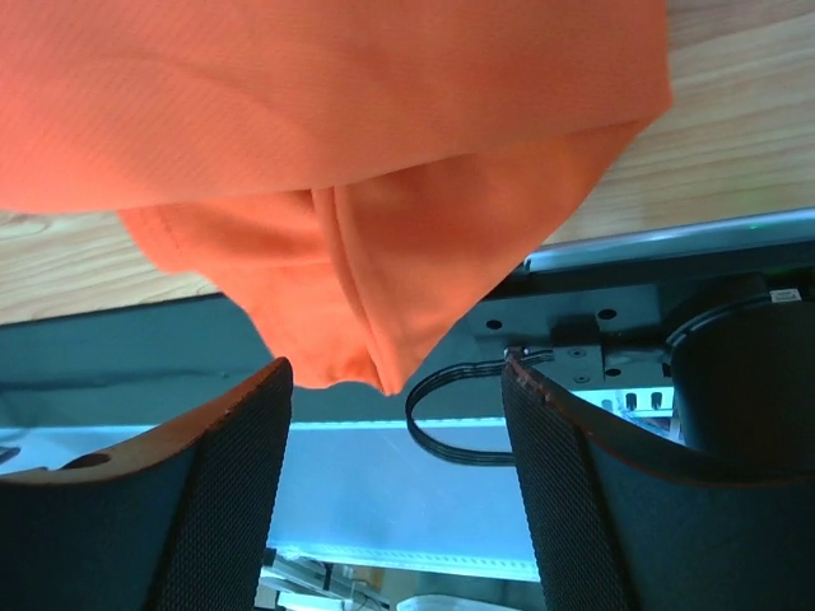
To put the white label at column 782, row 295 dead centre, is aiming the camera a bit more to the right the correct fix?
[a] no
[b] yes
[b] yes

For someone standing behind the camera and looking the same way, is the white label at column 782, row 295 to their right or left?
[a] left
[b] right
[b] right

